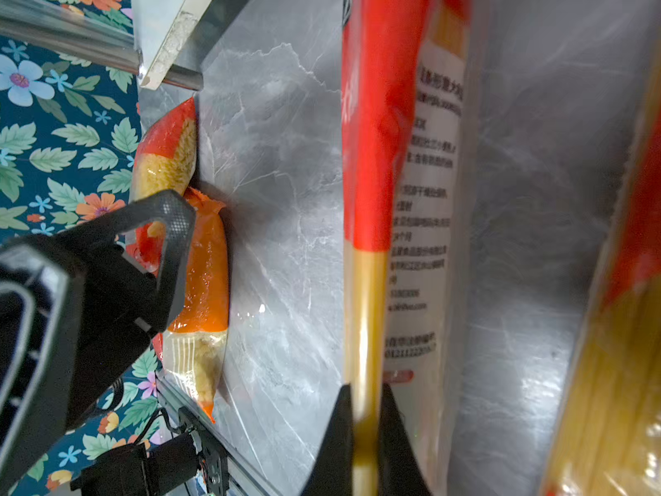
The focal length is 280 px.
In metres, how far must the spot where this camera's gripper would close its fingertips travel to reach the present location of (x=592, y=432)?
0.089

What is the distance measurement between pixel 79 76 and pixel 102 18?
0.417 feet

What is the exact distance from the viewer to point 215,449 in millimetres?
432

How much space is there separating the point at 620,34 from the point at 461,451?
200mm

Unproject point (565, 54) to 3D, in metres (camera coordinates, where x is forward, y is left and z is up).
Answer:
(0.104, -0.099, 0.077)

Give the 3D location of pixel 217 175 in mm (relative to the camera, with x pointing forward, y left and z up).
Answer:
(382, 145, 89)

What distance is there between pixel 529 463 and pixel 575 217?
11.4 cm

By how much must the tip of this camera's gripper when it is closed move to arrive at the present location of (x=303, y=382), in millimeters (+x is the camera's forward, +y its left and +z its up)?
(175, 34, -71)

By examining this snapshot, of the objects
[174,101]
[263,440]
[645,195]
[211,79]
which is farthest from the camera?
[174,101]

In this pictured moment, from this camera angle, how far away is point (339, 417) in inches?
2.79

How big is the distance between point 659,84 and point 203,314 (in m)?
0.407

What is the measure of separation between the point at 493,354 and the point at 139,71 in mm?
448

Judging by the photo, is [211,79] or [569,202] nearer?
[569,202]

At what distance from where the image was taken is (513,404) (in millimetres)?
132

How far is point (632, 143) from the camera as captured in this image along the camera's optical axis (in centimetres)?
9.1

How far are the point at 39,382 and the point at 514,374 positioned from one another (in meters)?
0.183

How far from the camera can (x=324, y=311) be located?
238 millimetres

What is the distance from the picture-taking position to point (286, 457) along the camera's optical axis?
0.998 ft

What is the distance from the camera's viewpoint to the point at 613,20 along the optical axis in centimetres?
9.2

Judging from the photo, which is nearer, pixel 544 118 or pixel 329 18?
pixel 544 118

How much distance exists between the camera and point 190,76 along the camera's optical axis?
1.260 feet

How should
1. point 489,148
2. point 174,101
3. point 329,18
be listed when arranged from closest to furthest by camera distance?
point 489,148 → point 329,18 → point 174,101

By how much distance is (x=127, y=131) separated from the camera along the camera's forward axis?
0.727m

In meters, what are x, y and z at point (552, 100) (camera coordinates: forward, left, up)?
(0.109, -0.097, 0.060)

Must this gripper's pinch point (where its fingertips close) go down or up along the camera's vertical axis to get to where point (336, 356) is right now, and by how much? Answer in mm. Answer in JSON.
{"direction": "down", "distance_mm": 35}

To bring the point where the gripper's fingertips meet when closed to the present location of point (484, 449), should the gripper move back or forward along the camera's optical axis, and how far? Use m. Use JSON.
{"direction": "forward", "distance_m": 0.049}

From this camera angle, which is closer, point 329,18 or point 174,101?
point 329,18
